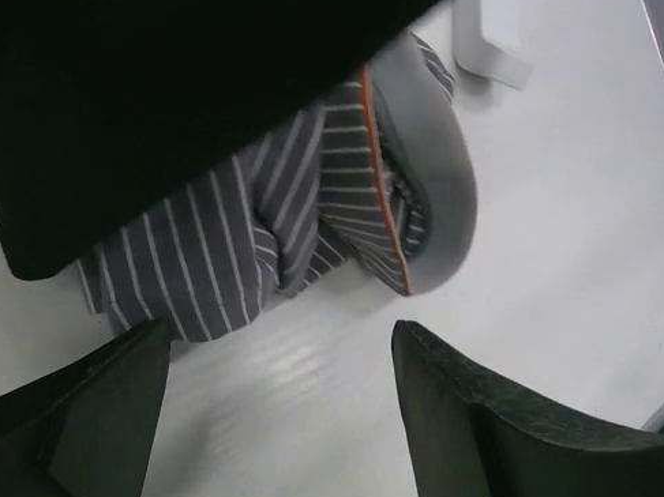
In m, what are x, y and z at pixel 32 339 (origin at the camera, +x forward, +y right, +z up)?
(0.158, -0.093, -0.028)

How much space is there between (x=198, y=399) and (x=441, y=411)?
0.359ft

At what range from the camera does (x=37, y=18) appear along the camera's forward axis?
97 millimetres

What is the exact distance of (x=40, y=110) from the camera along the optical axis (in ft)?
0.348

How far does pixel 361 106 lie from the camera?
168 millimetres

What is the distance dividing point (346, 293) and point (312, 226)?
0.058 m

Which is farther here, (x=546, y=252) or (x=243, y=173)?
(x=546, y=252)

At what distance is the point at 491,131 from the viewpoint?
29.6 cm

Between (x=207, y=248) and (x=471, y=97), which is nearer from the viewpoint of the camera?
(x=207, y=248)

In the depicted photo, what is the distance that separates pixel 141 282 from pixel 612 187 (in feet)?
1.049

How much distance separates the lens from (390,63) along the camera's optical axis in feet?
0.651

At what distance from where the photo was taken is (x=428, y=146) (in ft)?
0.679

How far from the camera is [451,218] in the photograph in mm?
221

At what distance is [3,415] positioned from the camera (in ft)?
0.261

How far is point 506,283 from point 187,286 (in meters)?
0.191

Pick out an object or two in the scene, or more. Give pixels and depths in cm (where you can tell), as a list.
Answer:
- striped cloth [257, 247]: 15.8 cm
- black cloth [135, 78]

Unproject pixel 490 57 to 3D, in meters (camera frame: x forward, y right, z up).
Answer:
(0.276, 0.079, 0.096)

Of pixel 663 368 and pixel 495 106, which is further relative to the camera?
pixel 663 368
